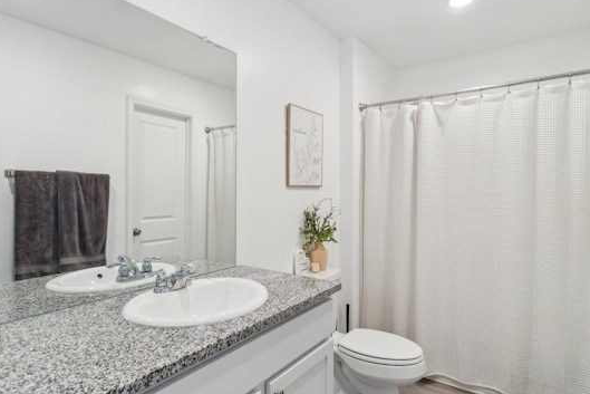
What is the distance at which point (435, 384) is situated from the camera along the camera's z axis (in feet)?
7.38

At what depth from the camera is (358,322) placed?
2.58m

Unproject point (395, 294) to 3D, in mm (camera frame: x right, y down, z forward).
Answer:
(709, 686, 2427)

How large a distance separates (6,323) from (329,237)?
165 centimetres

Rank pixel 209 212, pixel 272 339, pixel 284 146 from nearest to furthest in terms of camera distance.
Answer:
1. pixel 272 339
2. pixel 209 212
3. pixel 284 146

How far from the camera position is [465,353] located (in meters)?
2.17

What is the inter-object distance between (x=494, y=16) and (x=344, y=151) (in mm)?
1281

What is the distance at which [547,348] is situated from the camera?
1.93 m

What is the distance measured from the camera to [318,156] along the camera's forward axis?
233 centimetres

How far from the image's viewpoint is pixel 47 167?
109 cm

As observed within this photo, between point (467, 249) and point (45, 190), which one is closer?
point (45, 190)

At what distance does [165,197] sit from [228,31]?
2.85 feet

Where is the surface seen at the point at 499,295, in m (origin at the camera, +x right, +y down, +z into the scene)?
(1.24, 0.60, 2.08)

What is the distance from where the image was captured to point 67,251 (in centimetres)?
115

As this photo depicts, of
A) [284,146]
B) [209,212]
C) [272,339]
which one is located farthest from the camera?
[284,146]

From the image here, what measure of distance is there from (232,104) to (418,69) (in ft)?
6.82

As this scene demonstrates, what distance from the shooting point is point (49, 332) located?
0.90 meters

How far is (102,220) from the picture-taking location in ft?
4.07

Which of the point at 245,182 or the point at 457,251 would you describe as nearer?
the point at 245,182

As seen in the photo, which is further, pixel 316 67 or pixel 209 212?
pixel 316 67

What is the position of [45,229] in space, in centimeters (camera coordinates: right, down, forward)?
(-78, 10, 109)

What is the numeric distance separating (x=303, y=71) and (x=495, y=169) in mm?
1330

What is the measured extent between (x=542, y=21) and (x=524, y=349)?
2.10 m
